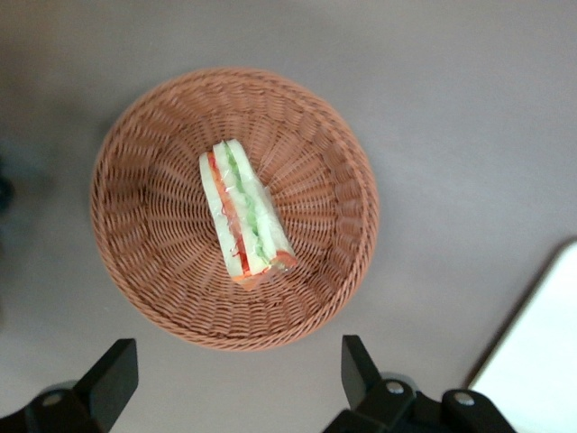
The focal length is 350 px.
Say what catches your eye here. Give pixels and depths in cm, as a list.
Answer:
- basket (162, 297): 39.6 cm
- sandwich (243, 211): 31.0 cm

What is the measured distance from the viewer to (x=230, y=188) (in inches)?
12.83

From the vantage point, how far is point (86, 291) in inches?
17.16

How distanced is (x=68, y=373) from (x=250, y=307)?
0.272 m

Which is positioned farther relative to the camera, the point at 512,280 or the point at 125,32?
the point at 512,280

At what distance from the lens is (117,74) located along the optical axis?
0.376 m

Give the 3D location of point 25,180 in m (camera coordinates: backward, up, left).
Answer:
(-0.405, 0.047, 0.309)

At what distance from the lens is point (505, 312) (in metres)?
0.431

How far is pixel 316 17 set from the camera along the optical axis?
360 millimetres

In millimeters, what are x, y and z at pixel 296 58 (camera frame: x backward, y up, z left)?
(-369, 172, -5)

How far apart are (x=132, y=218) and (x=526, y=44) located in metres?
0.461

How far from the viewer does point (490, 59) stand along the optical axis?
36.6cm

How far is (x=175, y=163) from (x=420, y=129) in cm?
27.2

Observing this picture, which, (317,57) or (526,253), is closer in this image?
(317,57)

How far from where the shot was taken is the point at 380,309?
434mm

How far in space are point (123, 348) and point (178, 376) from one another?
0.378m

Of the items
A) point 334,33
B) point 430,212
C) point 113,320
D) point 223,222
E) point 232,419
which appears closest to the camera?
point 223,222

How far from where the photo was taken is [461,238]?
0.411 meters
